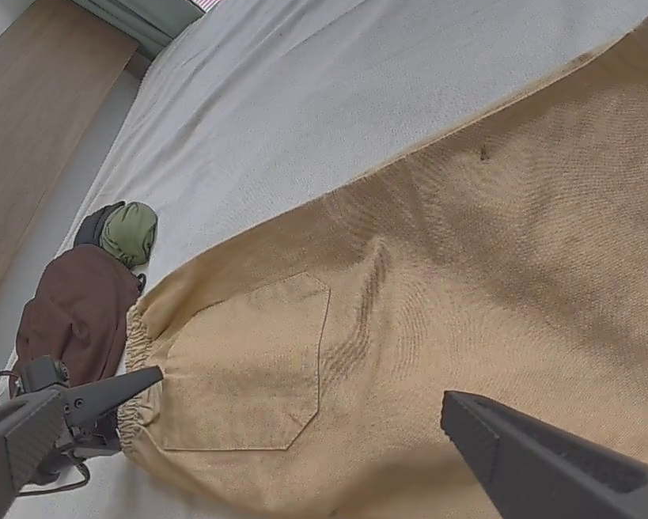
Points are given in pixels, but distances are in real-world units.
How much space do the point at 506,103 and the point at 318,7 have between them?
0.42 metres

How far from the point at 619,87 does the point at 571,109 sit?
30mm

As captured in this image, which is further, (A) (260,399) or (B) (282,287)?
(B) (282,287)

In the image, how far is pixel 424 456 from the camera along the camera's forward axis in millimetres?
170

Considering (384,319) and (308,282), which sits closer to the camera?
(384,319)

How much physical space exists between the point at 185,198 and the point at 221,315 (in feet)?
0.92

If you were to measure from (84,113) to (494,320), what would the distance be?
49.31 inches

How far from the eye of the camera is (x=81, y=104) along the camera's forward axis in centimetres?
104.4

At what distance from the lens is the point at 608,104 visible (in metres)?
0.20

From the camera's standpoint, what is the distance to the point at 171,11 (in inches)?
44.52

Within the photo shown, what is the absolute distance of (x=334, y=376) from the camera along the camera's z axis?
8.98 inches

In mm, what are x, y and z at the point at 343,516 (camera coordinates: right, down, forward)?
(13, 127, 192)

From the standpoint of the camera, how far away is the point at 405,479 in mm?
174

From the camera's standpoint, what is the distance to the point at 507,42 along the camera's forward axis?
10.90 inches

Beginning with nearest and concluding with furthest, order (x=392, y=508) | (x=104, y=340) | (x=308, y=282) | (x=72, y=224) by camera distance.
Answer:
(x=392, y=508), (x=308, y=282), (x=104, y=340), (x=72, y=224)

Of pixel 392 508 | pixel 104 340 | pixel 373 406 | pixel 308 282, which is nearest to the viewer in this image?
pixel 392 508

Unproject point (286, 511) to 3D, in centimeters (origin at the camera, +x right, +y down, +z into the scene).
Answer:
(-1.6, 13.5, 20.6)

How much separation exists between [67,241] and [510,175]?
3.012 feet

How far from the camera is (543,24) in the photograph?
260 millimetres

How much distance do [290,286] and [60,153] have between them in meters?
1.03

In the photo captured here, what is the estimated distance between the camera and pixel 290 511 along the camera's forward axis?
8.03 inches

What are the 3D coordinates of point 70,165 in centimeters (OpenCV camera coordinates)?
(-71.9, -25.2, 100.3)
